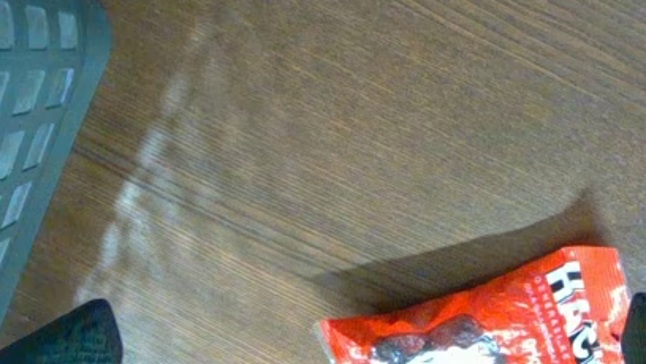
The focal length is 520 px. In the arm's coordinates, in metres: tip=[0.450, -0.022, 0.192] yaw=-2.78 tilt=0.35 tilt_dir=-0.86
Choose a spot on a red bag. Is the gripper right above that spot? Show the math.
Red bag: at (497, 356)
Going straight down, the gripper lands at: (417, 158)
Gap right in the picture ≈ 0.046 m
Gap up in the picture ≈ -0.103 m
Picture right, in the arm's axes = (cos(yaw), sin(yaw)) = (cos(-2.78), sin(-2.78)) = (-0.935, -0.354)
Picture up, in the arm's axes = (-sin(yaw), cos(yaw)) = (0.354, -0.935)
Move = gap right * picture right + gap up * picture up = 0.046 * (-0.935, -0.354) + (-0.103) * (0.354, -0.935) = (-0.079, 0.080) m
Target = tip + move = (0.450, -0.022) + (-0.079, 0.080) = (0.371, 0.058) m
Length of the move = sqrt((-0.079)^2 + 0.080^2) = 0.112 m
Lined up (within 0.02 m)? 0.112 >= 0.02, so no
